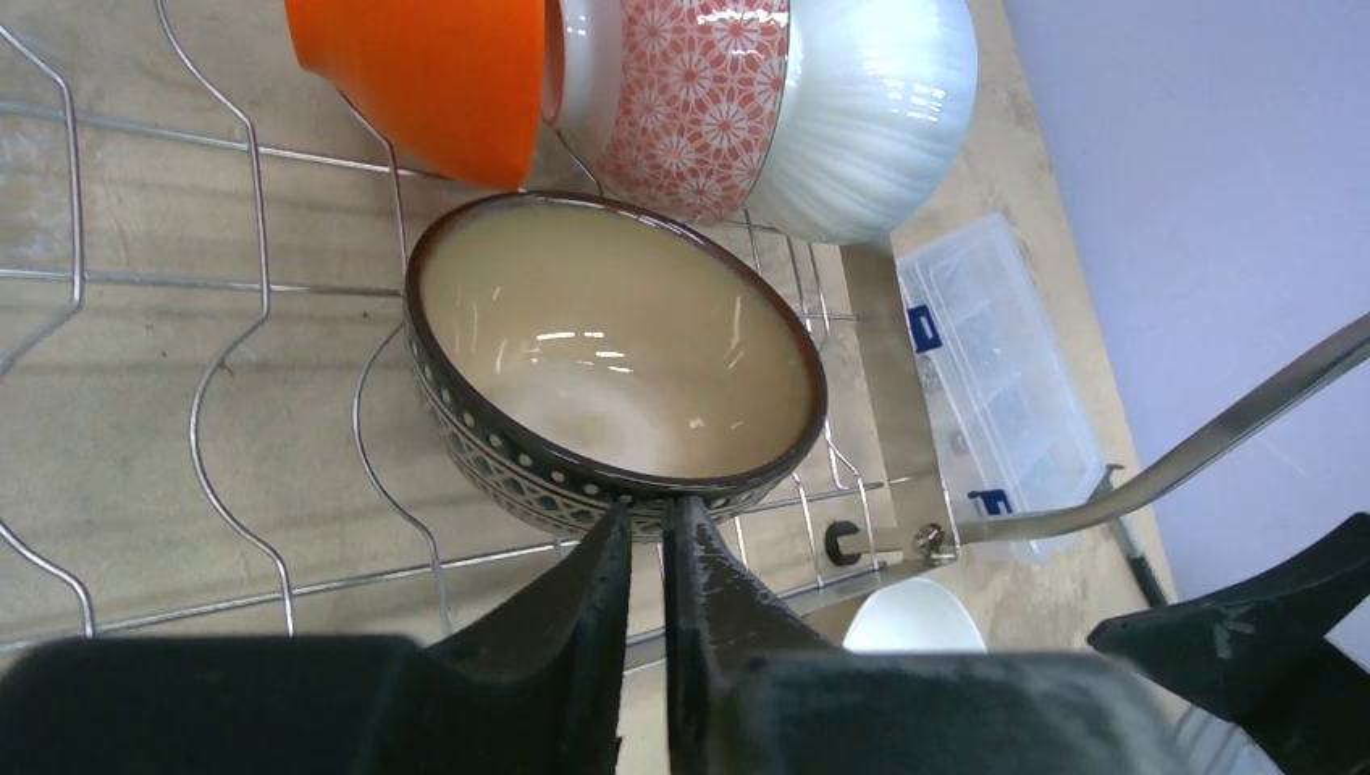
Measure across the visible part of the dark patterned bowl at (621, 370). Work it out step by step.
Physical size: about 11.0 cm
Edges: (412, 354), (825, 380)
Size in the image = sqrt((825 - 412)^2 + (380 - 354)^2) = 414 px
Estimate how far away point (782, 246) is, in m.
0.393
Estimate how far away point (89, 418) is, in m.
0.194
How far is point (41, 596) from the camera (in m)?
0.181
